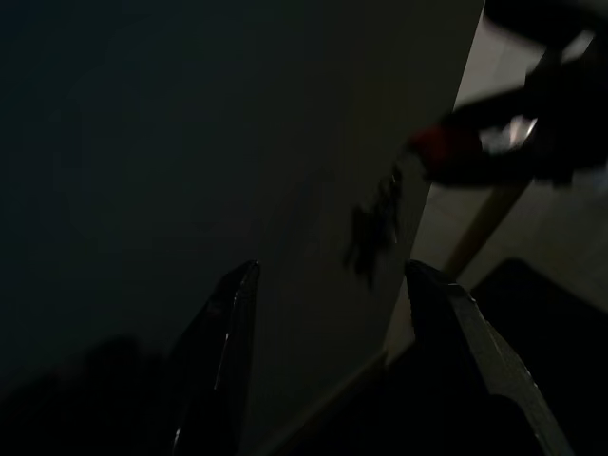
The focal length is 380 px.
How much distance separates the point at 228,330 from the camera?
79 mm

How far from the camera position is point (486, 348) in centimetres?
7.2

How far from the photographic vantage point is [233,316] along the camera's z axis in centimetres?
8.3

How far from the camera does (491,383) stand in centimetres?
6.8

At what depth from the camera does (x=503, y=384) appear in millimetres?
67

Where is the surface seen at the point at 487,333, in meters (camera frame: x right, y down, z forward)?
(0.038, 0.022, 0.077)

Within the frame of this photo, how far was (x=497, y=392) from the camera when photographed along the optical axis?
0.066 m

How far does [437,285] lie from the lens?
8.7 centimetres

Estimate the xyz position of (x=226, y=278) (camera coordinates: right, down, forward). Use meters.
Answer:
(-0.021, 0.014, 0.102)

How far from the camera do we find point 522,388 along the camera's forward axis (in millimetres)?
65

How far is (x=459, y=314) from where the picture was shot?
0.256 feet
